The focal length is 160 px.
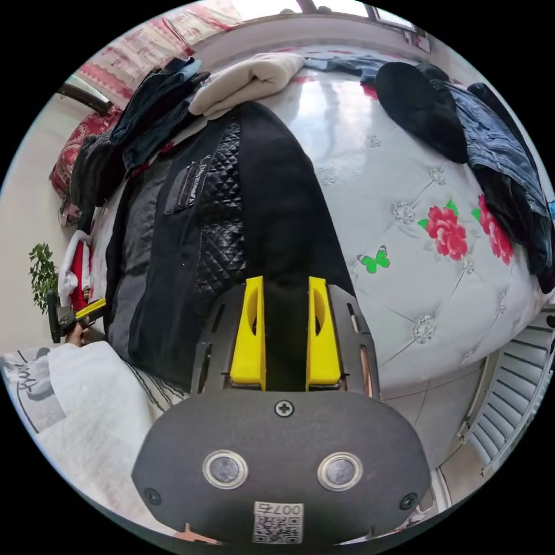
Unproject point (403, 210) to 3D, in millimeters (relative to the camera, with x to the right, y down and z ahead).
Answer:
(144, -84, 143)

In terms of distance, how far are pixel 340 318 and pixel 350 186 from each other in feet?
0.52

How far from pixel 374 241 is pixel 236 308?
0.491 feet

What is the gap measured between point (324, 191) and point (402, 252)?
112 millimetres

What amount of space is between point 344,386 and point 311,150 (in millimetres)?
256

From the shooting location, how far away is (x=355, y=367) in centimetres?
6.6

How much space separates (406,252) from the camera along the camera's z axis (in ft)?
0.46

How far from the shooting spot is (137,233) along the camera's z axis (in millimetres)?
256

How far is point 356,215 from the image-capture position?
0.517 feet

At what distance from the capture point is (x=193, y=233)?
193mm

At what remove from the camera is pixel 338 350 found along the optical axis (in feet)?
0.24

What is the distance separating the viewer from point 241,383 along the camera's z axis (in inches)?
2.57

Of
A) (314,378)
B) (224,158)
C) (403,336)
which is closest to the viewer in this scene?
(314,378)

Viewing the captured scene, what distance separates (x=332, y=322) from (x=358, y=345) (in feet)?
0.07

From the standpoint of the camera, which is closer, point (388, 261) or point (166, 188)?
point (388, 261)

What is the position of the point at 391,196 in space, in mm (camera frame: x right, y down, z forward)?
(132, -102, 148)

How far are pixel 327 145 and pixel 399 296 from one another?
214mm

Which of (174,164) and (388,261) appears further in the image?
(174,164)

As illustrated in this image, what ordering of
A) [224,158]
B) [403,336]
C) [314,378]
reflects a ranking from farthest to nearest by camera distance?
[224,158] > [403,336] > [314,378]

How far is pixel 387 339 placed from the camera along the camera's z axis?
137 mm

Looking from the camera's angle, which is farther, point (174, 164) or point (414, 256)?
point (174, 164)

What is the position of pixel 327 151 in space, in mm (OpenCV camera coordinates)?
(66, -178, 172)

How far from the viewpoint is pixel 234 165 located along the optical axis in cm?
18.0
